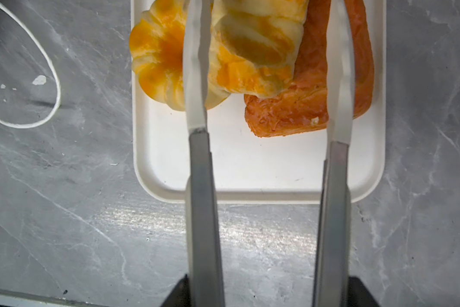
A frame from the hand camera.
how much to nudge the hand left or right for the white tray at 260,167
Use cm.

left 0.3

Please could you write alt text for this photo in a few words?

Open gripper above bread-like items on a white tray

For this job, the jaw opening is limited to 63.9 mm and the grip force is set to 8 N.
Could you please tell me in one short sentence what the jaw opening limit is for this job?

The jaw opening is limited to 63.9 mm.

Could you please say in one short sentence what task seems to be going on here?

The gripper seems to be picking up or placing bread-like items on a white tray.

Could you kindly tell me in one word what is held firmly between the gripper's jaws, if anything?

Nothing

